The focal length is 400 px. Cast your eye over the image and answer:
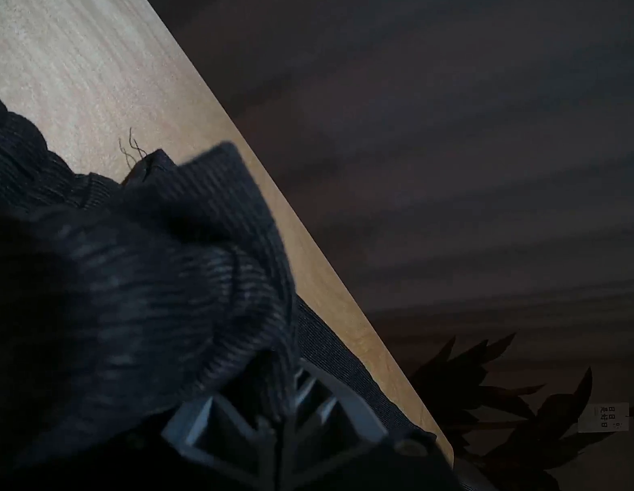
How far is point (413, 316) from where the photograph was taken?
3.958 ft

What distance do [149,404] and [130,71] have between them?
175mm

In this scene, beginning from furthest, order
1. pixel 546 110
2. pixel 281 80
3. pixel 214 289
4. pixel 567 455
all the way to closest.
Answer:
pixel 567 455 → pixel 281 80 → pixel 546 110 → pixel 214 289

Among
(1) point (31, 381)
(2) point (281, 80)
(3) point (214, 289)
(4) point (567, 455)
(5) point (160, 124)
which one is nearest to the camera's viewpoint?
(1) point (31, 381)

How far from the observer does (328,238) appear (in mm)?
1046

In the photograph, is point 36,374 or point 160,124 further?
point 160,124

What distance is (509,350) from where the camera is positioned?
118.6cm

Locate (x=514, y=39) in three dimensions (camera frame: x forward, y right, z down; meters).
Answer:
(0.610, 0.323, -0.331)

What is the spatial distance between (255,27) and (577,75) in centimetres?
56.2

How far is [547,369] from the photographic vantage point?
1.150 metres

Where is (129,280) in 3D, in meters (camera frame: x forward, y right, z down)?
(0.070, -0.035, 0.006)

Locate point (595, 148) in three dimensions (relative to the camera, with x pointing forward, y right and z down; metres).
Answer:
(0.700, 0.520, -0.180)

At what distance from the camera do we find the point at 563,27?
573mm

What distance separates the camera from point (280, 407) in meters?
0.090

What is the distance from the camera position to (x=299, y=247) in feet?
0.961

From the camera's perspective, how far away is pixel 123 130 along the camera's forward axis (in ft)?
0.584

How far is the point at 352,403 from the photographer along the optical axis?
9.1 cm

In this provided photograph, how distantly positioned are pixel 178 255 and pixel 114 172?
0.381ft

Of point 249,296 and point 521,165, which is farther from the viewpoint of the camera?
point 521,165

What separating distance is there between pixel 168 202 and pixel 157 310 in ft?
0.082

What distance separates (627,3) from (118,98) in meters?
0.728

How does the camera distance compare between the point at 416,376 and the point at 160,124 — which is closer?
the point at 160,124

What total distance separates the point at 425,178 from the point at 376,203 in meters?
0.130
